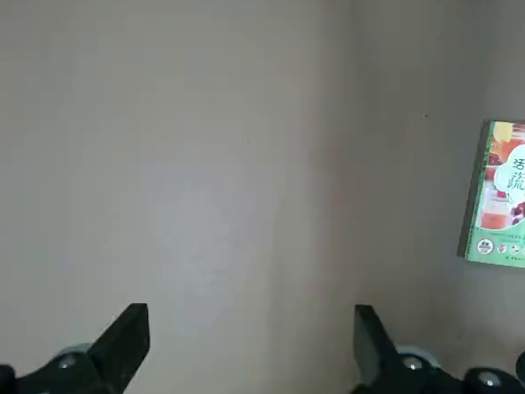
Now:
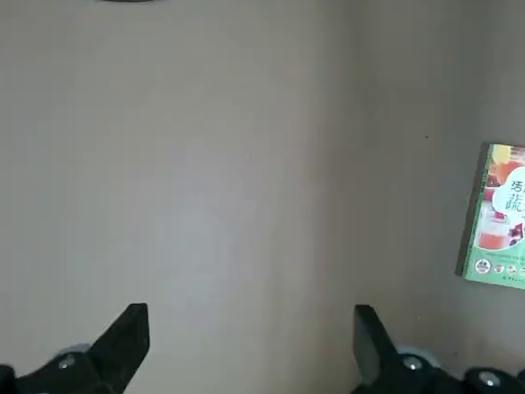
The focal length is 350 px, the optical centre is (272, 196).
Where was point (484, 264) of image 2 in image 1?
[486, 244]
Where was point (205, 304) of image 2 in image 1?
[205, 291]
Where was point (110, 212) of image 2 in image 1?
[106, 201]
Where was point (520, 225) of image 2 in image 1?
[523, 203]
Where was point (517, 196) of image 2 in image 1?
[519, 174]
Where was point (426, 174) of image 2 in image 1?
[426, 154]
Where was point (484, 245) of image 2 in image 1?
[486, 225]
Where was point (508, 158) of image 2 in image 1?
[510, 136]
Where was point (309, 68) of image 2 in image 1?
[304, 48]
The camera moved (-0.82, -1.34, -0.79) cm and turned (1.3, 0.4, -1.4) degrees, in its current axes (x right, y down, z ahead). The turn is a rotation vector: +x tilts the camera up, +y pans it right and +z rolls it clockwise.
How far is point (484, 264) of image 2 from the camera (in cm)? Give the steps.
Same point in image 1: (486, 244)
Lens distortion: small
Without the rotation = (486, 244) rotated by (-1.3, -0.4, 1.4) degrees = (482, 257)
Disparity in y = 257 - 264 = -7 px, too small to triangulate
Depth ≈ 60.4 cm
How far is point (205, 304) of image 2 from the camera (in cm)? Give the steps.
Same point in image 1: (205, 291)
Lens distortion: small
Without the rotation = (205, 291) rotated by (-1.3, -0.4, 1.4) degrees = (200, 298)
Disparity in y = 298 - 304 = -6 px, too small to triangulate
Depth ≈ 62.8 cm
